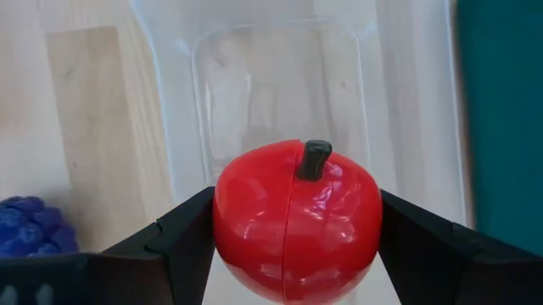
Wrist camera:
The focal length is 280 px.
I need to line up with the round red fruit. How far sideways? Measure in inches. Number only. Count right as positive.
-0.2
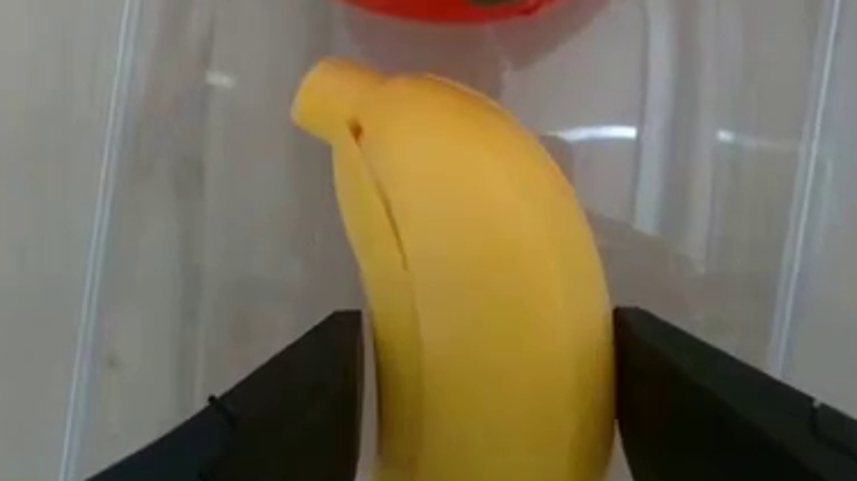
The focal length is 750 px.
I need to line up with the yellow banana at (477, 232). How far sideways? Measure in inches. Number only. Use signs: + is right.
-0.1
